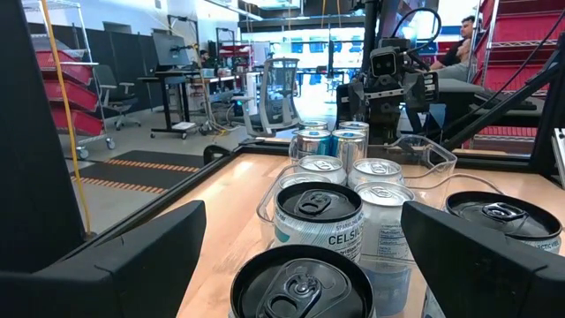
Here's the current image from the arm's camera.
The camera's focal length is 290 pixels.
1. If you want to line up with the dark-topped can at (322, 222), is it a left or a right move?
Right
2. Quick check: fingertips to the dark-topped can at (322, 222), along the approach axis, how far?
Around 0.046m
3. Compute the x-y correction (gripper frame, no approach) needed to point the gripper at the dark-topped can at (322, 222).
0.011m right, 0.032m down
